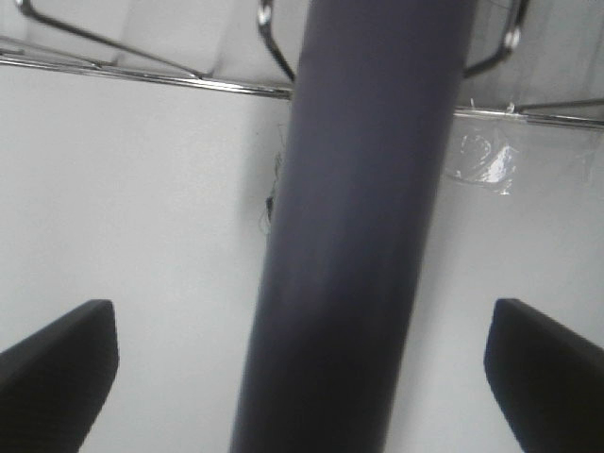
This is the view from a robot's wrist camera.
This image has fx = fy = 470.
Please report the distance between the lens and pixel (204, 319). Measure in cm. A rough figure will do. It's roughly 21cm from the lens.
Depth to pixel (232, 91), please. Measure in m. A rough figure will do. Looks like 0.18m.
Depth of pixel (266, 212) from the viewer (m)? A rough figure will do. Somewhere near 0.19m.
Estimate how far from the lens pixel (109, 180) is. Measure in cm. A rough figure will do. About 19cm.
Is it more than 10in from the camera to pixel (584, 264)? Nope
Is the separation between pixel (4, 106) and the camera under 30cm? Yep
